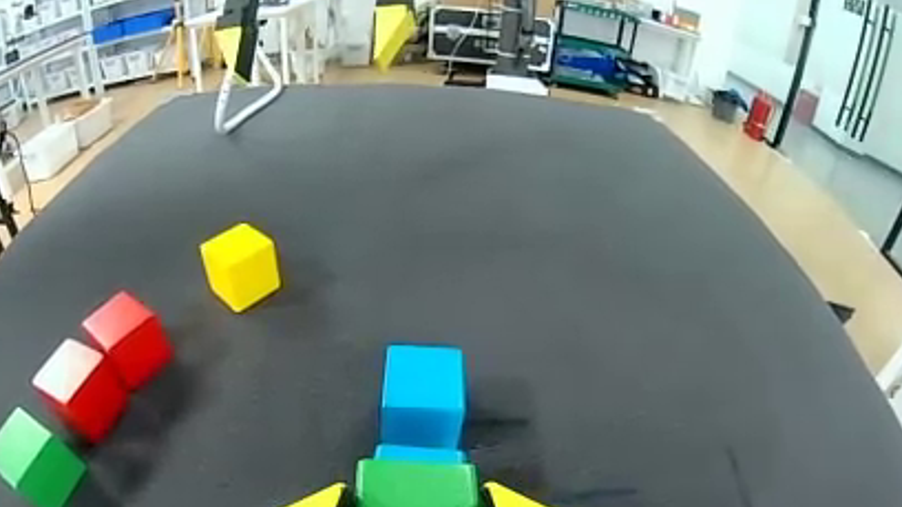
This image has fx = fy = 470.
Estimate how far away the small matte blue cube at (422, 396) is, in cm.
16.6
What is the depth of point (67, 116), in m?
2.21
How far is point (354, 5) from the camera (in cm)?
327.4
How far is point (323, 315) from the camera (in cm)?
23.6
